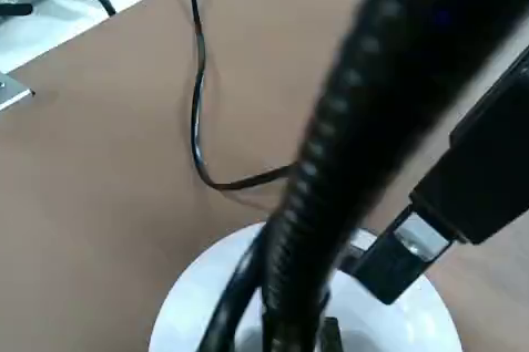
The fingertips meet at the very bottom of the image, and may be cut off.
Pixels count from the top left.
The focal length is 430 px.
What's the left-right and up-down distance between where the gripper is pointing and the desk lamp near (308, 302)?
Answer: Right by 1.1 cm, up by 3.5 cm
